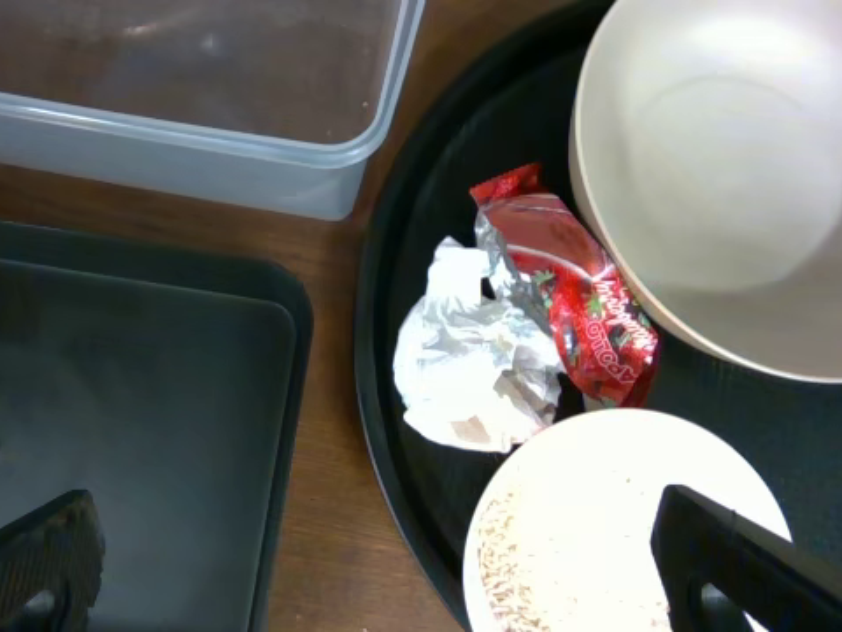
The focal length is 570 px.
Prompt: How far must the end effector move forward until its tips are level with the red wrapper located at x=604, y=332?
Response: 14.3 centimetres

Prompt: Can you see if the red wrapper is left of the fingertips?
Response: no

Prompt: lateral delta fingertips to the shallow black tray located at x=811, y=432
Response: right by 20.6 centimetres

